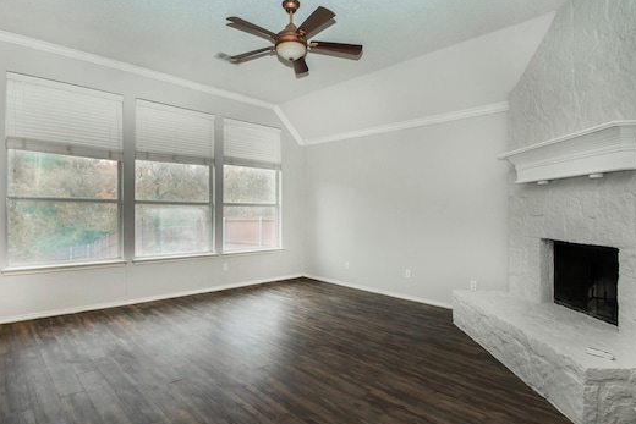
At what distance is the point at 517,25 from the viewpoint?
11.6ft

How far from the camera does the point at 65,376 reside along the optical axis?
2648 millimetres

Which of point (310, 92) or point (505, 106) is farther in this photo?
point (310, 92)

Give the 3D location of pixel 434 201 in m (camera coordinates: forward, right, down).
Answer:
(4.96, 1.65, -0.16)

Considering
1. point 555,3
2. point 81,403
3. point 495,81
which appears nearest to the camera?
point 81,403

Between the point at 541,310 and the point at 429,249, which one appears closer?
the point at 541,310

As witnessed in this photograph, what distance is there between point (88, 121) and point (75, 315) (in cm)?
242

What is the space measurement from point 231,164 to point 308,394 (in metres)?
4.16

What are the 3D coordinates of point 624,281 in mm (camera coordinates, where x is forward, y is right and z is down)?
(2644, 2287, 521)

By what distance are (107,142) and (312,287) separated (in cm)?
372

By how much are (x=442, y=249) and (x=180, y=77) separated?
4.49 meters

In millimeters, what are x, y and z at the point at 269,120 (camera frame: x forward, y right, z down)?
(6288, -884, -1668)

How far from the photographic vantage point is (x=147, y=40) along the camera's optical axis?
153 inches

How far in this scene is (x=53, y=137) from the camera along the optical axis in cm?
407

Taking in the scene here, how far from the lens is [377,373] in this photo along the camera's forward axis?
9.20 feet

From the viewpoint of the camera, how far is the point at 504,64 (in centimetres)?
393

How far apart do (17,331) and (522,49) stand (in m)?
6.07

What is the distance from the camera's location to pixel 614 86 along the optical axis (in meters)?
2.72

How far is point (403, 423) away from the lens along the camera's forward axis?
214 centimetres

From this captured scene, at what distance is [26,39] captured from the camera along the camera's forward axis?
12.6ft

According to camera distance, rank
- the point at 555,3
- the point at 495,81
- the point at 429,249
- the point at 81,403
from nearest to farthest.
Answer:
the point at 81,403, the point at 555,3, the point at 495,81, the point at 429,249

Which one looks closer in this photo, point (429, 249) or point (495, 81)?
point (495, 81)

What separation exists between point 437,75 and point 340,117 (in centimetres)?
182
